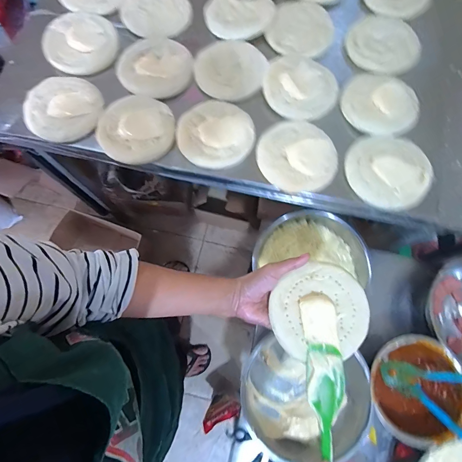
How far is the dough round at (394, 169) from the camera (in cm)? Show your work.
Edges: (344, 172), (433, 172)
Real span ≈ 16.2 cm
Apparent span = 433 − 344 = 89 px
Focal length ≈ 300 px
Depth = focal length × real span / apparent span = 300 × 16.2 / 89 = 54.6 cm
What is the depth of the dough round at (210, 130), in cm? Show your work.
Edges: (175, 134), (255, 134)
Real span ≈ 15.1 cm
Apparent span = 255 − 175 = 80 px
Depth = focal length × real span / apparent span = 300 × 15.1 / 80 = 56.6 cm
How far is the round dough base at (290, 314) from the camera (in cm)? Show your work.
Edges: (268, 312), (370, 312)
Real span ≈ 14.8 cm
Apparent span = 370 − 268 = 102 px
Depth = focal length × real span / apparent span = 300 × 14.8 / 102 = 43.5 cm
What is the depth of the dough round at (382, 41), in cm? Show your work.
Edges: (344, 46), (421, 46)
Real span ≈ 16.3 cm
Apparent span = 421 − 344 = 77 px
Depth = focal length × real span / apparent span = 300 × 16.3 / 77 = 63.5 cm
